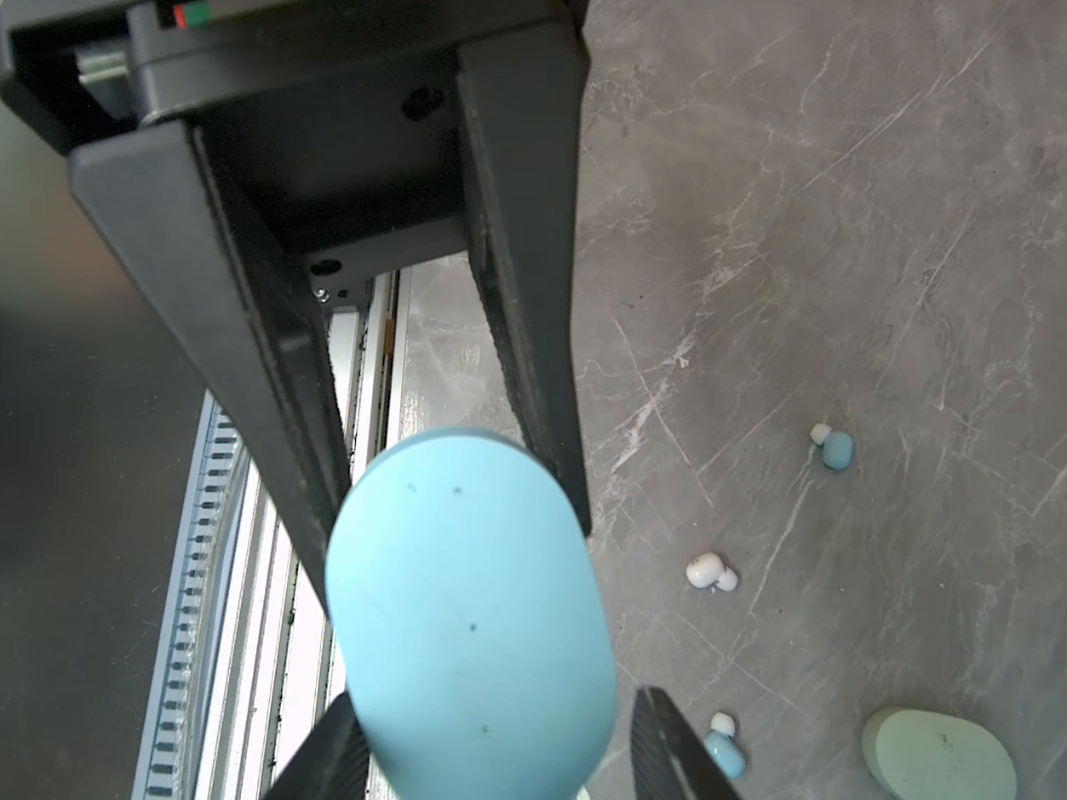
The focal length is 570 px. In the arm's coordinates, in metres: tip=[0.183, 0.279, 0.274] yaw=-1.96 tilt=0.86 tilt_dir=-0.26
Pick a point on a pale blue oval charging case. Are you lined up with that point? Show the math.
Pale blue oval charging case: pixel (466, 610)
Where the gripper would land if lowered vertically: (495, 716)
Offset right in the picture ≈ -0.001 m
Offset up in the picture ≈ 0.015 m
Picture right, in the arm's axes = (cos(yaw), sin(yaw)) = (cos(-1.96), sin(-1.96)) = (-0.379, -0.925)
Picture up, in the arm's axes = (-sin(yaw), cos(yaw)) = (0.925, -0.379)
Move = offset right × picture right + offset up × picture up = -0.001 × (-0.379, -0.925) + 0.015 × (0.925, -0.379) = (0.014, -0.005) m
New position = tip + move = (0.183, 0.279) + (0.014, -0.005) = (0.197, 0.274) m
Distance to move = √(0.014² + (-0.005)²) = 0.015 m
Lined up (within 0.02 m)? 0.015 < 0.02, so yes
